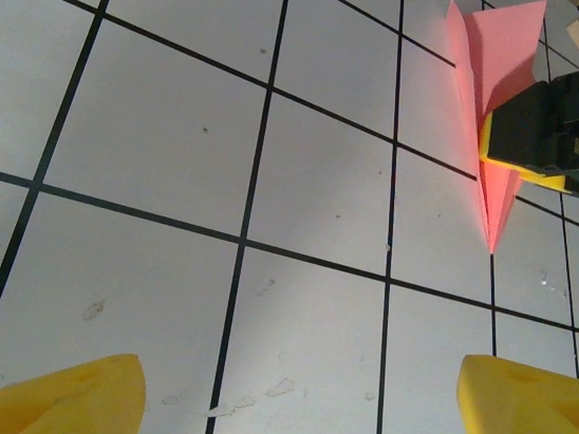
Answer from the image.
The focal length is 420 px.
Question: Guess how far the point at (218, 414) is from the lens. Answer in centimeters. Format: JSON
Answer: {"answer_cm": 19.6}

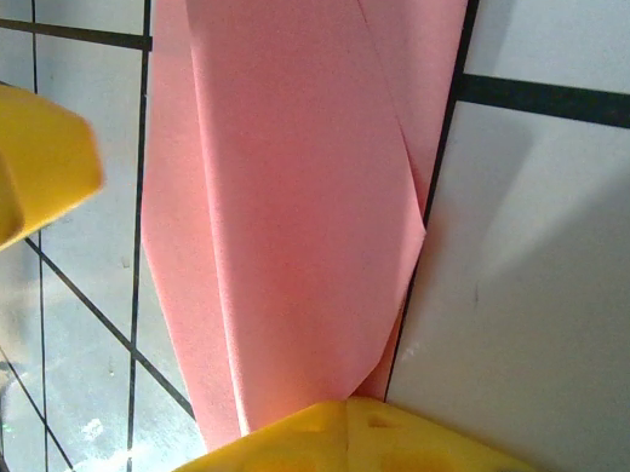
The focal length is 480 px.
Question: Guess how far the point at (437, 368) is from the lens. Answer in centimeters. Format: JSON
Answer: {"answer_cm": 7.9}

